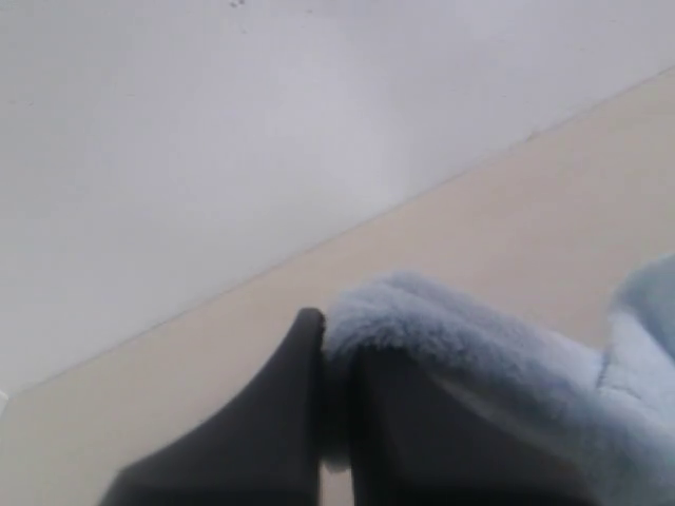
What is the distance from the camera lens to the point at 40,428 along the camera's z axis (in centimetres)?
67.6

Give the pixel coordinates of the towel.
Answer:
(464, 337)

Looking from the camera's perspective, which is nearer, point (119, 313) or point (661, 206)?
point (661, 206)

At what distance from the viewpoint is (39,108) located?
0.540m

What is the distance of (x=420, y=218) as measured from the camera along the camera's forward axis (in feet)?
2.250

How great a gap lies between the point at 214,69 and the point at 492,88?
344 mm

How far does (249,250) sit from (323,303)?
5.44 inches

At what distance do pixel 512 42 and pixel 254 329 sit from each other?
1.552ft

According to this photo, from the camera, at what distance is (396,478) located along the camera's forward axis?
2.10 inches

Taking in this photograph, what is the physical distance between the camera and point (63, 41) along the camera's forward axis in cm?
51.1

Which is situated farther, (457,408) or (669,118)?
(669,118)

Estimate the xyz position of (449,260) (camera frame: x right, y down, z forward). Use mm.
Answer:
(133, 37, 605)

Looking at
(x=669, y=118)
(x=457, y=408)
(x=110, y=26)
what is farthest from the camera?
(x=669, y=118)

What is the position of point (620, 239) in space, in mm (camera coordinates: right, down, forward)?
(289, 11, 532)

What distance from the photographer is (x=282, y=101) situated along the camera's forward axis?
0.600 m

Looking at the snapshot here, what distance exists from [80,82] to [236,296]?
32.8cm

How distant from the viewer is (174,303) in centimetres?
72.7

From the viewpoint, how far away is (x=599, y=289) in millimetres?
499
